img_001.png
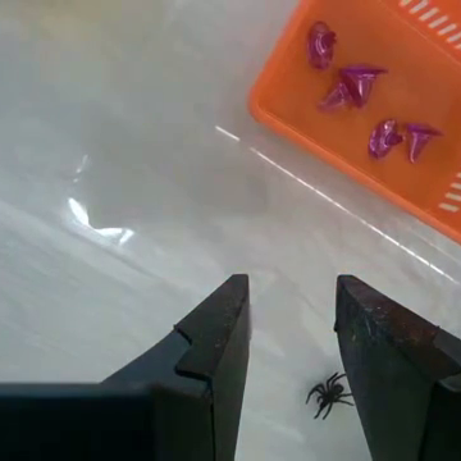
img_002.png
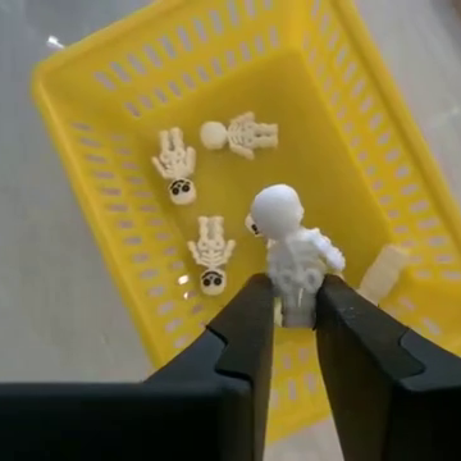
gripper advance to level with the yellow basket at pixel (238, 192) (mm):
89
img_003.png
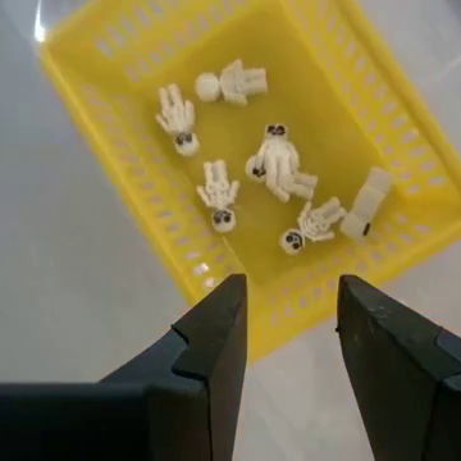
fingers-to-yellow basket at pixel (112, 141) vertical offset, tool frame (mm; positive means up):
29
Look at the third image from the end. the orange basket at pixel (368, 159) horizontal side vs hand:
right
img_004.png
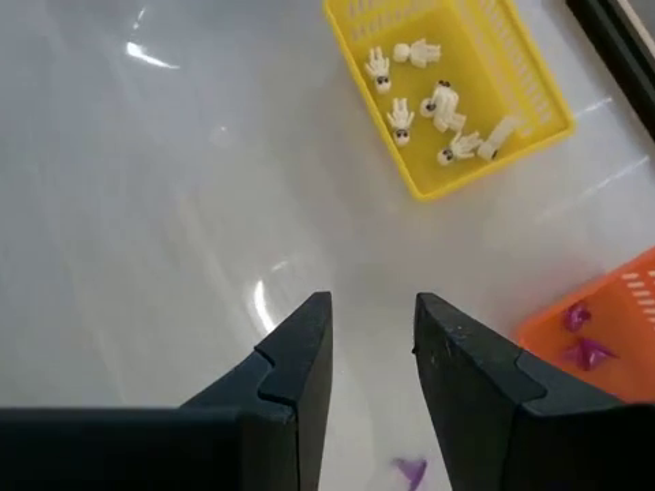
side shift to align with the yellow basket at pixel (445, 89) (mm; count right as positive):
63
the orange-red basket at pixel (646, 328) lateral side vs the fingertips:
right
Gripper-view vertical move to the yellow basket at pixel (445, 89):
up
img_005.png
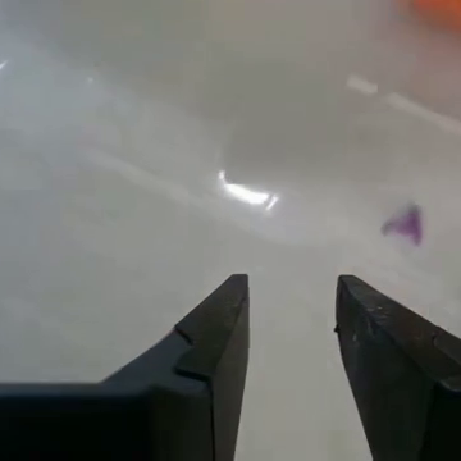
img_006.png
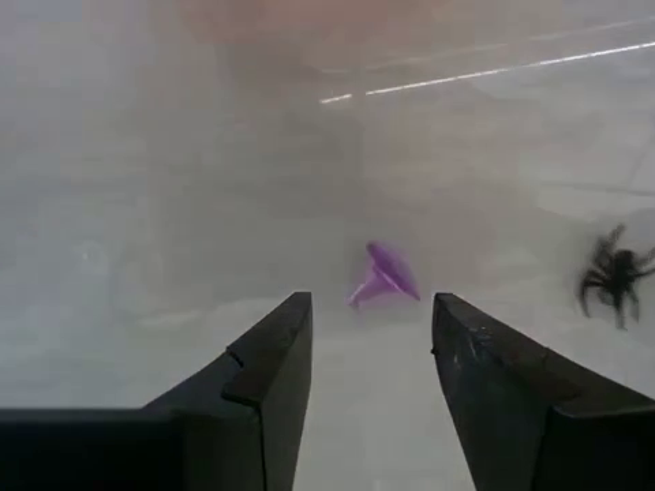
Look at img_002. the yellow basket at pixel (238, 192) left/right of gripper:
left
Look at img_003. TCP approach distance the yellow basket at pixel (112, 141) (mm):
76
